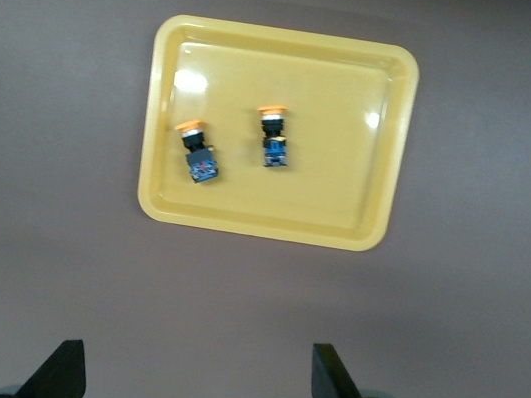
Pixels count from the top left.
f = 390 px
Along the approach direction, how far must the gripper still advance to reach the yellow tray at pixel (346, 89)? Approximately 0.368 metres.
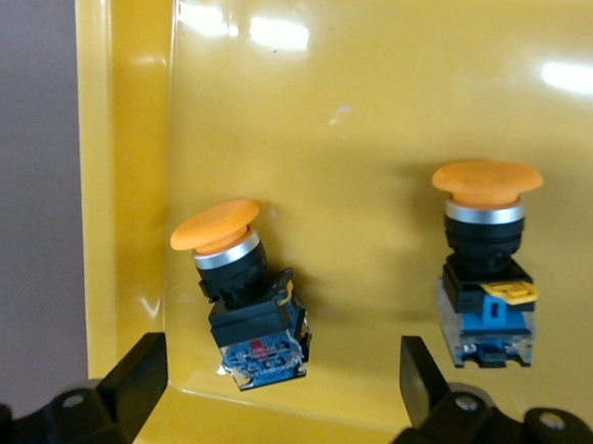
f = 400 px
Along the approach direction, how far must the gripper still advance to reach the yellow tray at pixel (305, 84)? Approximately 0.018 metres.
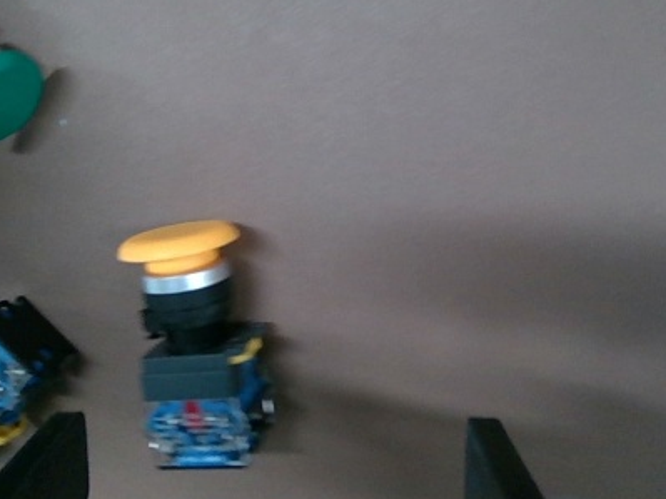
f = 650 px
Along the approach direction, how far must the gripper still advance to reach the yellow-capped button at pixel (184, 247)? Approximately 0.045 metres.
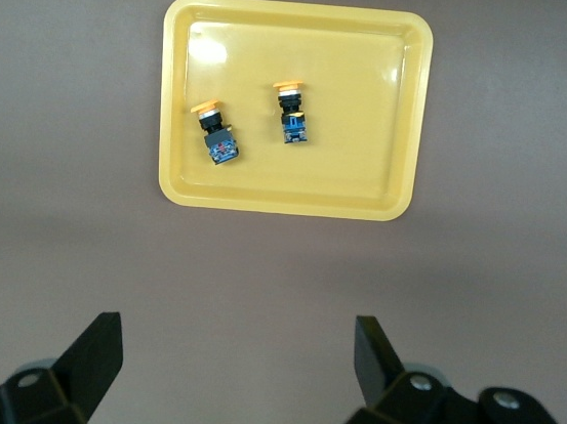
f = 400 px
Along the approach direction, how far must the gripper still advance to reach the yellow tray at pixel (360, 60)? Approximately 0.374 metres.
